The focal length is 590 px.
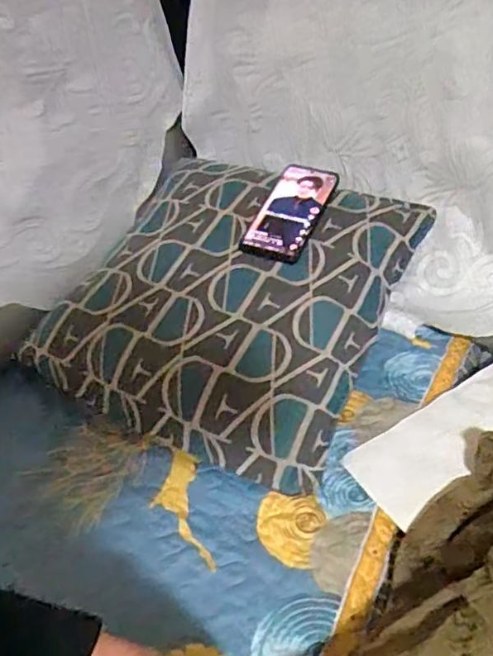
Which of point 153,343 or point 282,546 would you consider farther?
point 153,343

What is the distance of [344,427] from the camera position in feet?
2.227

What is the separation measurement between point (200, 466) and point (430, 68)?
53.6cm

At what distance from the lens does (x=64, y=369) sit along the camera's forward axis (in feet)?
2.211

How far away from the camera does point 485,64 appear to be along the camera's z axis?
0.650 metres

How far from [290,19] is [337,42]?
6.7cm

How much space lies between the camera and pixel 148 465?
2.091ft

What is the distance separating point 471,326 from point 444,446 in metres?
0.185

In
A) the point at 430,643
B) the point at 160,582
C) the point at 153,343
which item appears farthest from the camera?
the point at 153,343

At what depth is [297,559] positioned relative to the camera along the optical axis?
0.564 m

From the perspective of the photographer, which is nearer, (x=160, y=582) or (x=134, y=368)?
(x=160, y=582)

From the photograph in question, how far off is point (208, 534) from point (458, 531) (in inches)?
9.34

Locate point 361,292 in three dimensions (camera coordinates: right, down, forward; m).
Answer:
(0.134, -0.041, 0.669)

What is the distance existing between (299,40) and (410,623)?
0.668 metres

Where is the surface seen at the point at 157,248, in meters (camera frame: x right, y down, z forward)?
(-0.107, -0.098, 0.716)

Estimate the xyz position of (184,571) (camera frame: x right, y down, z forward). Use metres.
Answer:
(-0.055, 0.219, 0.554)

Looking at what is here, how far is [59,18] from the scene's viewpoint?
69.4 centimetres

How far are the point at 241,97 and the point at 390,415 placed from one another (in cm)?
47.9

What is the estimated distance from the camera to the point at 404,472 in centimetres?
63.0

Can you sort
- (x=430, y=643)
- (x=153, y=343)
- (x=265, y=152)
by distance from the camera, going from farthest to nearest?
(x=265, y=152)
(x=153, y=343)
(x=430, y=643)

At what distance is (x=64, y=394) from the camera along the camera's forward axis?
674 mm

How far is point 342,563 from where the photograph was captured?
1.864ft

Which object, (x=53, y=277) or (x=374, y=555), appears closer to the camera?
(x=374, y=555)
